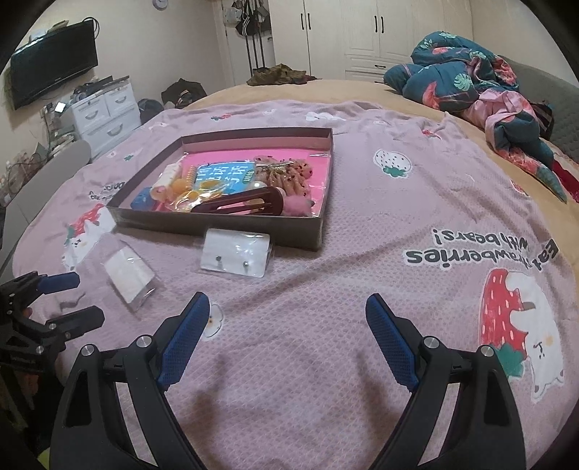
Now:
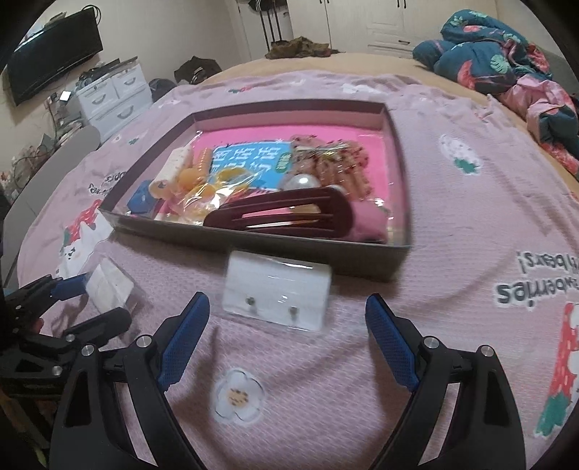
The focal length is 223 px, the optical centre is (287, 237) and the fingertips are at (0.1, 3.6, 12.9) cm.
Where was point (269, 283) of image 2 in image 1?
[231, 247]
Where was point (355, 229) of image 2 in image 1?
[285, 210]
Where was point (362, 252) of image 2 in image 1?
[290, 226]
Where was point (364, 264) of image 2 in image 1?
[293, 234]
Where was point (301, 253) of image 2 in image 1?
[252, 228]
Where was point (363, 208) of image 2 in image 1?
[294, 199]
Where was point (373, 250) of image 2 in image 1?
[297, 223]
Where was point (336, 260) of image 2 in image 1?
[274, 233]
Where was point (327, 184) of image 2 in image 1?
[274, 188]
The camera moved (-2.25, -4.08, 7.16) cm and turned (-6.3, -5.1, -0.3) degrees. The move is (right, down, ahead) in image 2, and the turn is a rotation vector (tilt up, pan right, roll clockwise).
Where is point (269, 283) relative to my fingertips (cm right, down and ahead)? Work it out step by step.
Same point in image 1: (231, 247)
Lens distortion: small
Corrected for the turn = (231, 247) rotated by (6.3, 5.1, 0.3) degrees = (252, 222)
Parallax in y = 222 - 283 = -61 px
Pixels from centre = 222 - 237 = -15 px
Depth = (focal length * move down - pixels from centre * move ahead) / parallax = (223 * (-4.08) - (-15) * 7.16) / (-61) = (-909.84 - (-107.4)) / (-61) = -802.44 / (-61) = 13.2 cm
Right of the camera = (x - centre x) * depth / focal length = (269 - 287) * 13.2 / 223 = -1.1 cm
Down from the camera = (y - centre y) * depth / focal length = (283 - 237) * 13.2 / 223 = 2.7 cm
Offset = (right, down, depth) - fingertips = (-1.1, 2.7, 13.2) - (0.1, 3.6, 12.9) = (-1.2, -0.9, 0.3) cm
Between the fingers? yes
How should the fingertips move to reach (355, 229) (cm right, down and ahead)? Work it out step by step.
Same point in image 1: (285, 210)
Lens distortion: small
Corrected for the turn = (285, 210) rotated by (6.3, 5.1, 0.3) degrees = (305, 185)
Parallax in x = 305 - 355 = -50 px
Pixels from centre = 305 - 287 = 18 px
Depth = (focal length * move right - pixels from centre * move ahead) / parallax = (223 * (-2.25) - 18 * 7.16) / (-50) = (-501.75 - 128.88) / (-50) = -630.63 / (-50) = 12.6 cm
Right of the camera: about 4.0 cm
Down from the camera: about -0.5 cm
Offset = (right, down, depth) - fingertips = (4.0, -0.5, 12.6) - (0.1, 3.6, 12.9) = (3.9, -4.1, -0.3) cm
Between the fingers? no
